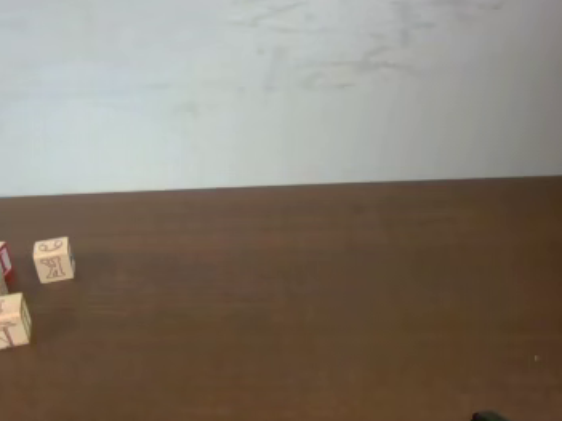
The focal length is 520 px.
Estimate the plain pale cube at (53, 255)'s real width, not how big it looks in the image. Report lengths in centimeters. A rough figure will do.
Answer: 3 centimeters
